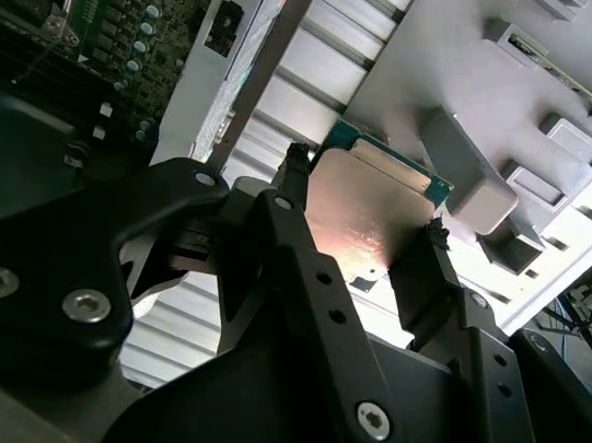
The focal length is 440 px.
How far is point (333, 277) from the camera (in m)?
0.087
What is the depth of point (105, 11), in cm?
29.4
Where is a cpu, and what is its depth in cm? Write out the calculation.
Pixel: (372, 202)
Endpoints: (308, 178), (410, 240)
Span in pixels = √((410 - 308)² + (240 - 178)²) = 119 px
Real span ≈ 4.1 cm
Distance = focal length × real span / span in pixels = 440 × 4.1 / 119 = 15.2 cm
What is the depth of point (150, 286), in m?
0.099
